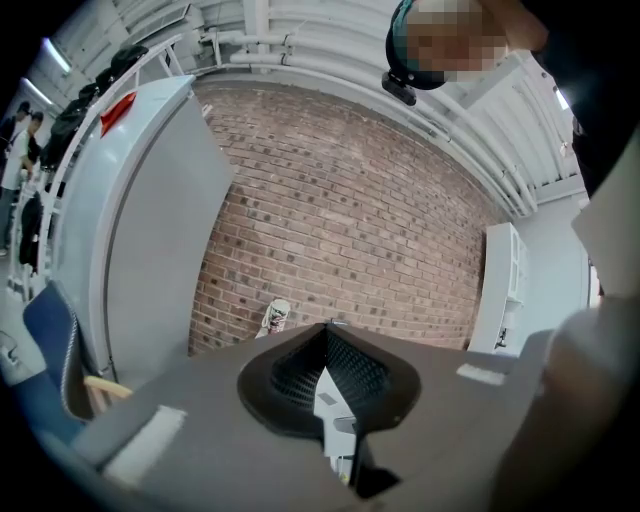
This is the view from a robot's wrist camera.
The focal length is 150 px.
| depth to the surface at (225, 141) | 29 inches |
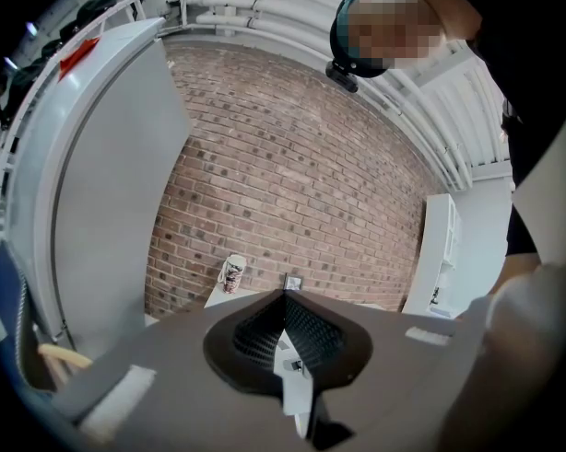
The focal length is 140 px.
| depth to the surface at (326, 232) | 32 inches |
